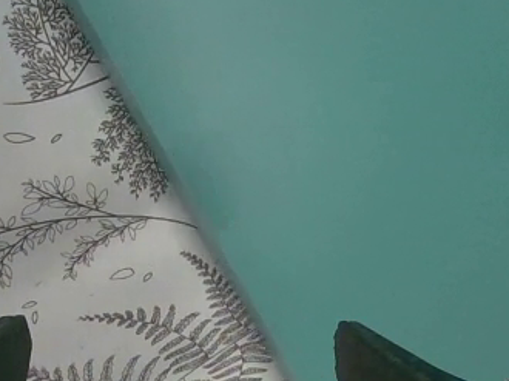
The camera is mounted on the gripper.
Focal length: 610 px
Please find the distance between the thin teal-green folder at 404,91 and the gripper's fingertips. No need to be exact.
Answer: 13 centimeters
